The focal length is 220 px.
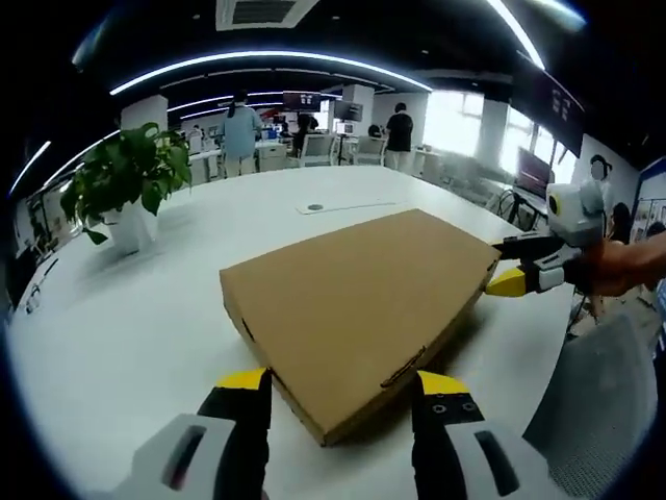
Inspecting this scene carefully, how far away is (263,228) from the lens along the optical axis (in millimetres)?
437

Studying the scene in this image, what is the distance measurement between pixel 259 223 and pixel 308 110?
301.8 centimetres

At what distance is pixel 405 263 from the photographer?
0.20 metres

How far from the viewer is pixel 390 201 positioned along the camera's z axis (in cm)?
63.5

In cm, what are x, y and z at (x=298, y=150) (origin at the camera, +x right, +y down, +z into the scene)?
(-55.2, -148.7, 236.1)

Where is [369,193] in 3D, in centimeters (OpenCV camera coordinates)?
(8.8, -25.8, 68.7)

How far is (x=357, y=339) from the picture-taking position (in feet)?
0.40

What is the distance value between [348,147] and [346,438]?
387.1 cm

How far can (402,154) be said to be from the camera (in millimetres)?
3142

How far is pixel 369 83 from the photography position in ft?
13.11

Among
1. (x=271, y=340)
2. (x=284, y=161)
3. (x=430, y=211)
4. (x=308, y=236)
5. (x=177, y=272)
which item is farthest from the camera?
(x=284, y=161)

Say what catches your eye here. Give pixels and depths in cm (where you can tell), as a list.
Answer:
- grey chair [598,406]
- potted green plant [130,182]
- closed brown cardboard shoe box [359,297]: 15.1 cm
- round white table [125,323]

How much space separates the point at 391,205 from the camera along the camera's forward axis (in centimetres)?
60.4

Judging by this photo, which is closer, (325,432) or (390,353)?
(325,432)

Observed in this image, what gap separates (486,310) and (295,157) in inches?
110.12

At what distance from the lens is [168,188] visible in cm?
35.2

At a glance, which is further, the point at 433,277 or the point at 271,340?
the point at 433,277

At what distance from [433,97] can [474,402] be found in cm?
560.7
